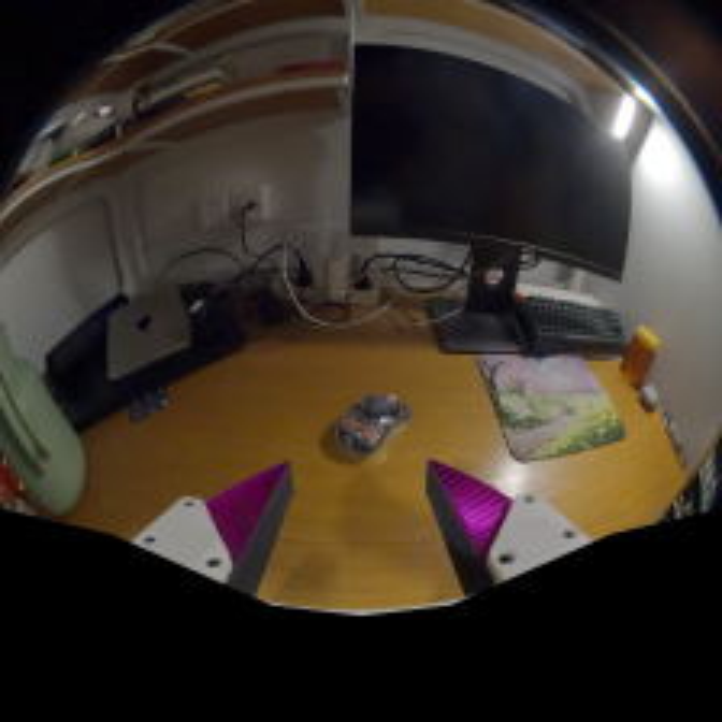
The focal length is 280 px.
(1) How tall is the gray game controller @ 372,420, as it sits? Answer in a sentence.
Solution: Its top is 3.4 centimeters up.
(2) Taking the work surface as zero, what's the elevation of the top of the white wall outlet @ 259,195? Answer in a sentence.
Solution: Its top is 25.2 centimeters up.
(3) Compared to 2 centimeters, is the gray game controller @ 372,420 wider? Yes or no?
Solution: Yes
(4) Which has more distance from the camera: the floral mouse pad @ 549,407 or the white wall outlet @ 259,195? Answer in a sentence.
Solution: That's the white wall outlet.
